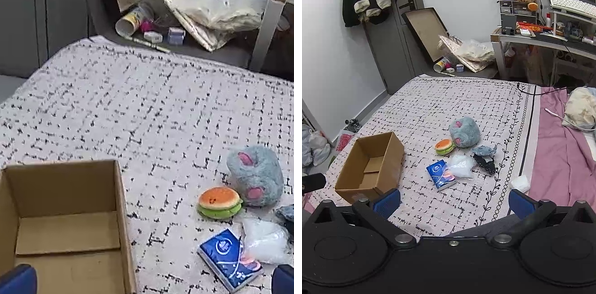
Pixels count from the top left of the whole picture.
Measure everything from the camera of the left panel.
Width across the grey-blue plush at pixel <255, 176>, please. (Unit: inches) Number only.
3
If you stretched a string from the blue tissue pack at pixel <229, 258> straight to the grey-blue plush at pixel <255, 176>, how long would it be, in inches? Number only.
5
